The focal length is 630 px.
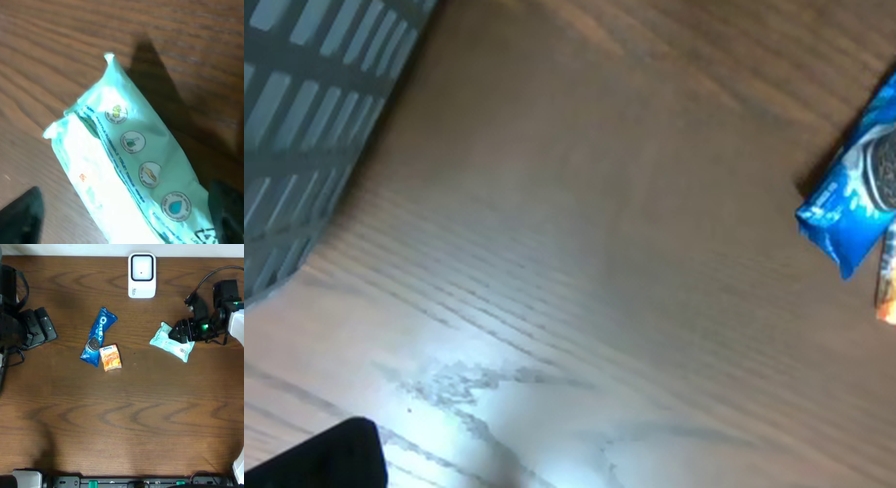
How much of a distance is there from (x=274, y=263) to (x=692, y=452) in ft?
0.808

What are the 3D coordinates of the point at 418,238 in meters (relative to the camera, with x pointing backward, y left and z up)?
(-0.373, 0.082, 0.003)

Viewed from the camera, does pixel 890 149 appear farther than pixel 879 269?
No

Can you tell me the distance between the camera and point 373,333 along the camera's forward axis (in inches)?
15.00

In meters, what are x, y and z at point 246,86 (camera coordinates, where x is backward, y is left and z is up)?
(-0.201, 0.092, 0.046)

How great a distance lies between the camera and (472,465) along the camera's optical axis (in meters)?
0.386

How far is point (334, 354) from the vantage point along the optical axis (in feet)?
1.258

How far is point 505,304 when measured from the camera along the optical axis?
37.4 cm

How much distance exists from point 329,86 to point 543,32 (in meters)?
0.134

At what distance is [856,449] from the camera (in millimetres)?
372

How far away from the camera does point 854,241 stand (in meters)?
0.337

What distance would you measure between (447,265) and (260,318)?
0.105 meters

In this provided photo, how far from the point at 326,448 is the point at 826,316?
0.331 m

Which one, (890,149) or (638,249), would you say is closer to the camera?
(890,149)

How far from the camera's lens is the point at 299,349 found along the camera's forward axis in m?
0.384

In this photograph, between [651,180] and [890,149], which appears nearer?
[890,149]

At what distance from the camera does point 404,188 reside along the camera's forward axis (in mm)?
370

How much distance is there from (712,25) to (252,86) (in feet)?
0.788

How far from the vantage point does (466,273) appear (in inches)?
14.72

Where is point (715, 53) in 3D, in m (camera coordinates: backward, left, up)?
(-0.352, -0.084, 0.109)

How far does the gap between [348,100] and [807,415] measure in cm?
30.4
